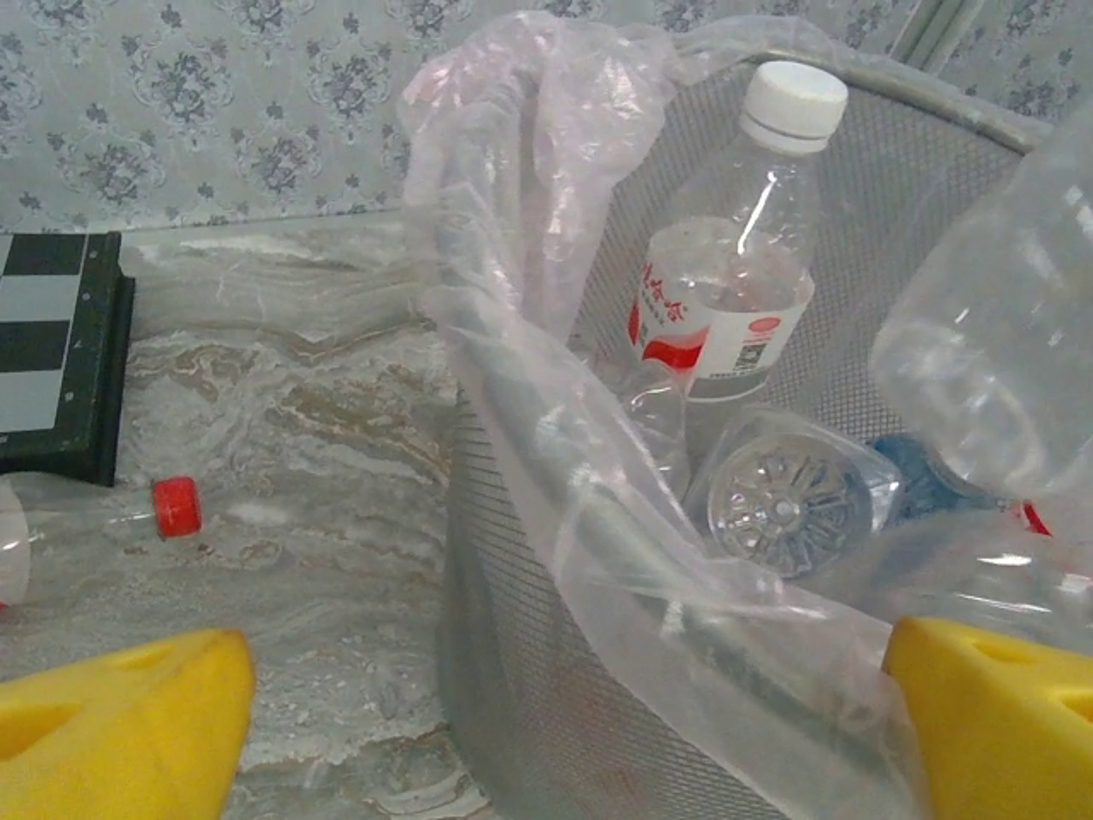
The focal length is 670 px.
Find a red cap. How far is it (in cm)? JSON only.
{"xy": [176, 503], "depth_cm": 34.0}
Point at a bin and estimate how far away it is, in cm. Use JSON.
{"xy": [897, 140], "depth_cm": 23.8}
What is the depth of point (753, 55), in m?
0.221
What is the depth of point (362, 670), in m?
0.345
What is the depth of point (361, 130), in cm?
54.5
